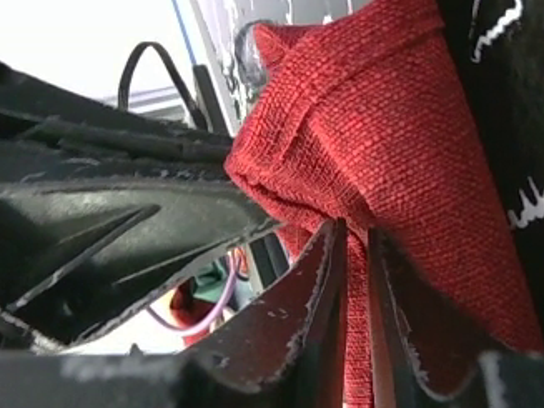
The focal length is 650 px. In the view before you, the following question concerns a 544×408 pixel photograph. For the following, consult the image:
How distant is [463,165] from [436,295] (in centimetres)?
2.1

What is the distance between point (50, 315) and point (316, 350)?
12.5cm

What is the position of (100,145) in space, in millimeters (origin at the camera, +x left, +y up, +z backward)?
(43, 15, -171)

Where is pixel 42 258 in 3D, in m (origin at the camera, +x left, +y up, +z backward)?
(0.060, -0.014, -0.182)

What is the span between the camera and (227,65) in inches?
15.22

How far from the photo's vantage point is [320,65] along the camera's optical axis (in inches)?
4.31

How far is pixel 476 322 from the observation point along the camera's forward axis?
0.283 ft

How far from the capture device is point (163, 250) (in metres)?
0.177

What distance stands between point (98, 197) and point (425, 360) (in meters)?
0.108

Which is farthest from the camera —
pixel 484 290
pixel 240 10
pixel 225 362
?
pixel 240 10

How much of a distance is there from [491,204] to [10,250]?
5.16 inches

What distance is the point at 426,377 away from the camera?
68 mm

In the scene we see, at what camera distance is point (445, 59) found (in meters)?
0.104

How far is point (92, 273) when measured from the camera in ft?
0.621

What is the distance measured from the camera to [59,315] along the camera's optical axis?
0.193m

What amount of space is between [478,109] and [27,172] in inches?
4.14

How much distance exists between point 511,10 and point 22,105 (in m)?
0.126

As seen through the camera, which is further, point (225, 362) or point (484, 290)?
point (484, 290)

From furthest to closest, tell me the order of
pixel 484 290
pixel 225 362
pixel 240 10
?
1. pixel 240 10
2. pixel 484 290
3. pixel 225 362

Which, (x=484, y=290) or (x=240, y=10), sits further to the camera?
(x=240, y=10)

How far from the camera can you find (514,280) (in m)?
0.101

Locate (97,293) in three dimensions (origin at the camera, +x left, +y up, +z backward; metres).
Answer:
(0.048, -0.025, -0.194)
